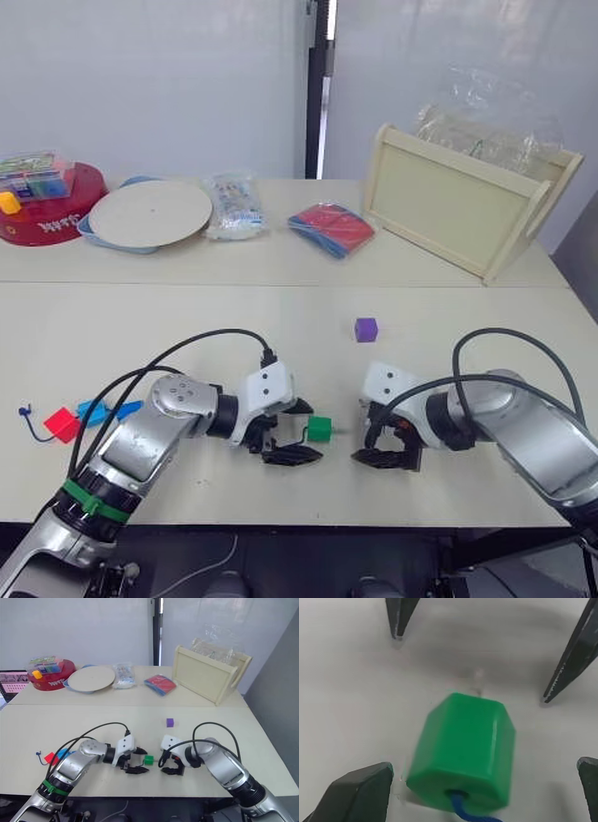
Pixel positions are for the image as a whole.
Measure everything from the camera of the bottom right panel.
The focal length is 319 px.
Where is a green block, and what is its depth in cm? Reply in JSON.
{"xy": [465, 753], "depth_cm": 8.9}
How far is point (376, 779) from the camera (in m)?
0.086
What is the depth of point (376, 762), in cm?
10.8
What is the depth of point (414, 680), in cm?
12.7
